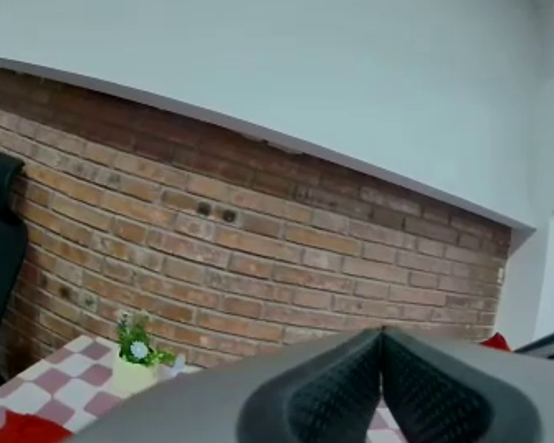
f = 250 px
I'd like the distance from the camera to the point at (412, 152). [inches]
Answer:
23.9
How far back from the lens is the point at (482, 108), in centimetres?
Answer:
61.9
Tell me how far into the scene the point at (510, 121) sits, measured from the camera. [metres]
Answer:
0.621
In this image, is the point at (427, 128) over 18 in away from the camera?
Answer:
Yes.
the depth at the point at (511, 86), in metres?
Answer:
0.628
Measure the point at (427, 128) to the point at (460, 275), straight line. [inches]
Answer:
21.9
